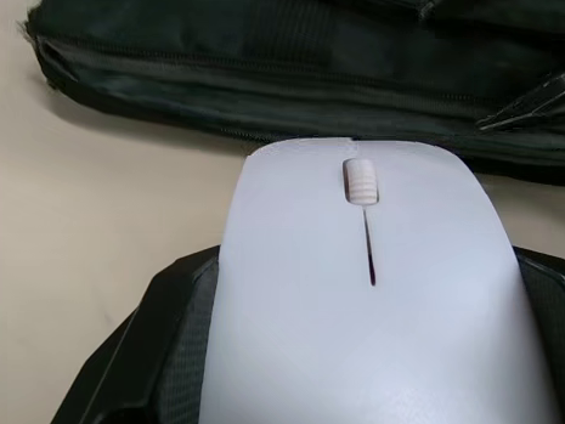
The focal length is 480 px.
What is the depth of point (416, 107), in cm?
18.8
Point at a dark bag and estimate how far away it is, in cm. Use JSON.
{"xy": [263, 30], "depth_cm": 20.5}
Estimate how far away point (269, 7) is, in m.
0.211
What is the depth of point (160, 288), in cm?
7.4
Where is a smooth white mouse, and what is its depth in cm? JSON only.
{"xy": [357, 389], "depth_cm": 6.7}
